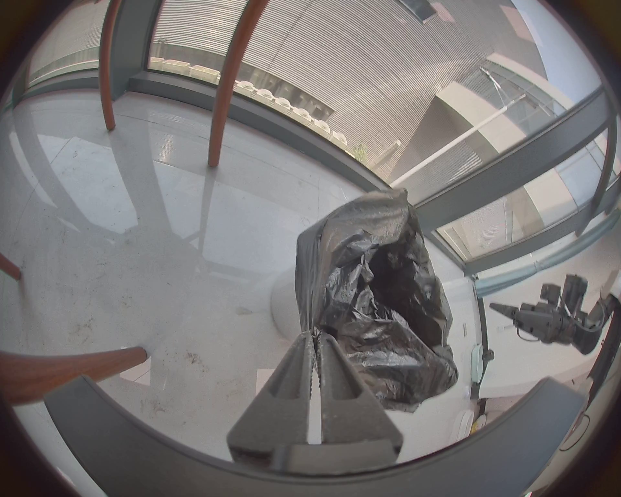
From the surface at (365, 168), how far is the surface at (380, 201), in inches? Round it. Use a full sentence.
Answer:
In the real scene, the surface at (365, 168) and the surface at (380, 201) are separated by 25 inches, point to point.
The surface at (397, 279) — depth, in inches? Round it. Use a full sentence.
Answer:
The surface at (397, 279) appears at a camera distance of 9 inches.
Find out if the surface at (365, 168) is farther than 60 inches from the camera
Answer yes or no.
Answer:
no
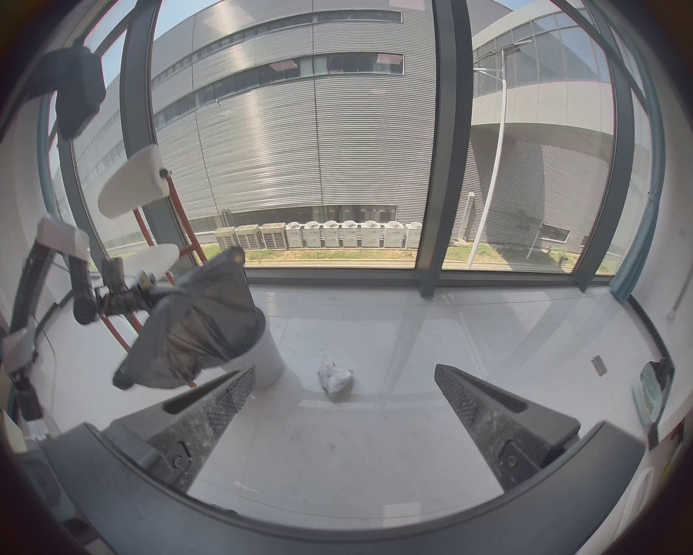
From the surface at (388, 293), how far is the surface at (213, 319), in inches? Round it. Use a full sentence.
Answer:
In the real scene, the surface at (388, 293) and the surface at (213, 319) are separated by 30 inches, point to point.
The surface at (388, 293) — depth, in inches? Round it. Use a full sentence.
Answer:
The surface at (388, 293) appears at a camera distance of 37 inches.
Find out if the surface at (421, 203) is farther than 70 inches from the camera
Answer yes or no.
Answer:
no
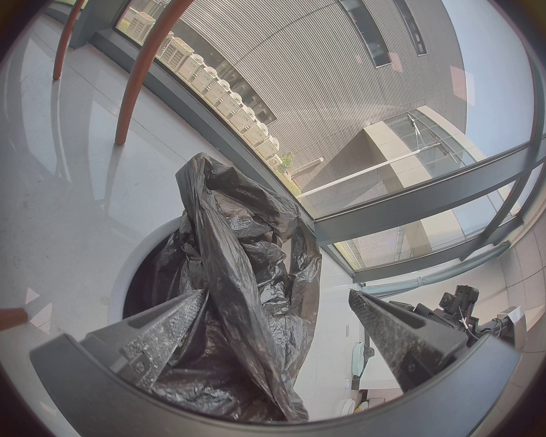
From the surface at (318, 222), how far is the surface at (370, 224), in inches? Round it. Use a full sentence.
Answer:
In the real scene, the surface at (318, 222) and the surface at (370, 224) are separated by 13 inches, point to point.
The surface at (370, 224) — depth, in inches? Round it. Use a full sentence.
Answer:
The surface at (370, 224) appears at a camera distance of 29 inches.
Find out if the surface at (318, 222) is farther than 48 inches from the camera
Answer yes or no.
Answer:
no
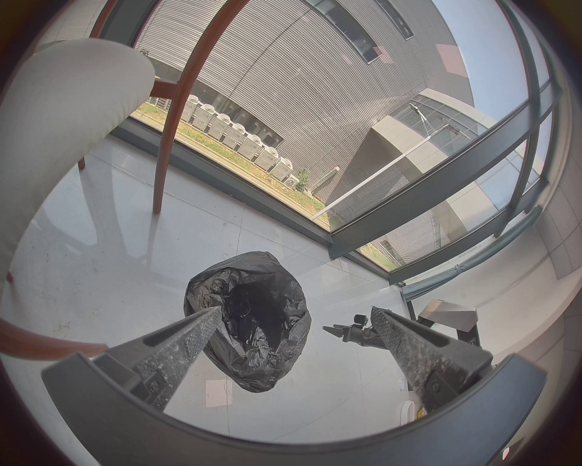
From the surface at (289, 147), how far is the surface at (235, 239), in inches? Round it. Use a full sentence.
Answer:
In the real scene, the surface at (289, 147) and the surface at (235, 239) are separated by 17 inches, point to point.
The surface at (289, 147) — depth, in inches? Round it. Use a full sentence.
Answer:
The surface at (289, 147) appears at a camera distance of 24 inches.
Find out if the surface at (171, 124) is farther than 17 inches from the camera
Answer yes or no.
Answer:
no
